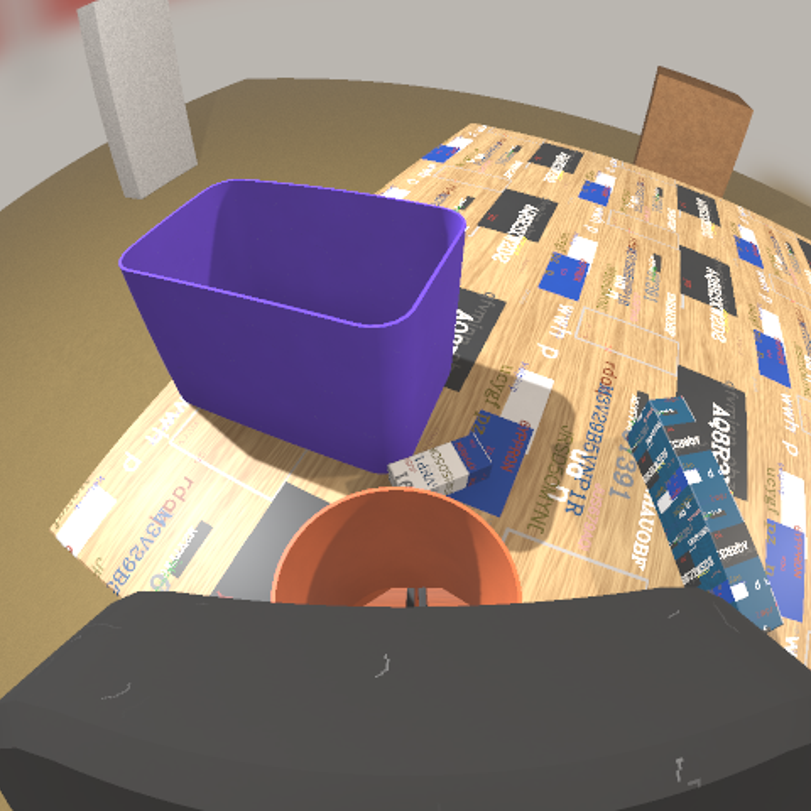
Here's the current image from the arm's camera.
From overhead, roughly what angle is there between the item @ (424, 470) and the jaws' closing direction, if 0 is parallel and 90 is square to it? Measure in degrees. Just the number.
24
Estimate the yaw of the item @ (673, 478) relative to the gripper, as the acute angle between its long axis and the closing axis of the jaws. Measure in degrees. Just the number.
83
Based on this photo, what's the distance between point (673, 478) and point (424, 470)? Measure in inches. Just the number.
6.8
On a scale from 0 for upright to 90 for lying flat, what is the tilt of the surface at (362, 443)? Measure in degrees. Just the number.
0
